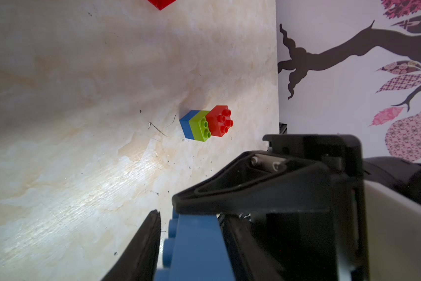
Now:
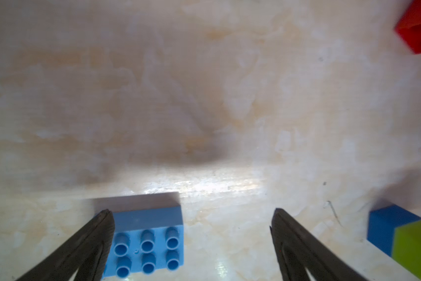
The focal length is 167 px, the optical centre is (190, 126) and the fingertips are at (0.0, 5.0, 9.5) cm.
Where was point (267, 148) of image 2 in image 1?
[75, 97]
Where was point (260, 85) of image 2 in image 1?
[35, 41]
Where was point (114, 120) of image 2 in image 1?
out of view
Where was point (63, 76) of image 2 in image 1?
out of view
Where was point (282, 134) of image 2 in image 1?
[84, 81]
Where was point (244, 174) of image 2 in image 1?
[62, 127]
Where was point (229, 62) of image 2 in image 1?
out of view
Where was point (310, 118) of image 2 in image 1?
[103, 64]
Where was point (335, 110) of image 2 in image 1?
[122, 54]
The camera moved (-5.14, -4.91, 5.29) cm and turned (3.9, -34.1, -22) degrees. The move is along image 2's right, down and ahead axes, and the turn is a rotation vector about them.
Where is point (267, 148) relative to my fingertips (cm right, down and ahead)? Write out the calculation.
Match in image 1: (75, 97)
Lens distortion: small
With the camera's turn undone = (75, 97) rotated by (-3.9, 34.1, 22) degrees = (200, 96)
Shift in x = 200 - 267 = -67 px
Pixels from centre = 200 - 190 = 10 px
Depth = (focal length × move right - pixels from centre × move ahead) / shift = (167 × (-5.14) - 10 × 5.29) / (-67) = (-858.38 - 52.9) / (-67) = -911.28 / (-67) = 13.6 cm
Right of the camera = (x - centre x) × depth / focal length = (267 - 190) × 13.6 / 167 = 6.3 cm
Down from the camera = (y - centre y) × depth / focal length = (148 - 126) × 13.6 / 167 = 1.8 cm
From the fingertips = (right, down, depth) - fingertips = (6.3, 1.8, 13.6) - (0.0, 5.0, 9.5) = (6.3, -3.2, 4.1) cm
Between the fingers? no
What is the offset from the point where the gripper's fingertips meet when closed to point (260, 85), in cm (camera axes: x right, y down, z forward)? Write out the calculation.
Match in image 1: (35, 41)
Lens distortion: small
With the camera's turn undone = (35, 41) rotated by (-3.9, 34.1, 22) degrees = (192, 49)
Shift in x = 192 - 260 = -68 px
Pixels from centre = 192 - 190 = 2 px
Depth = (focal length × move right - pixels from centre × move ahead) / shift = (167 × (-5.14) - 2 × 5.29) / (-68) = (-858.38 - 10.58) / (-68) = -868.96 / (-68) = 12.8 cm
Right of the camera ≈ 5.4 cm
Down from the camera ≈ -2.9 cm
From the fingertips = (right, down, depth) - fingertips = (5.4, -2.9, 12.8) - (0.0, 5.0, 9.5) = (5.4, -7.9, 3.3) cm
Between the fingers? no
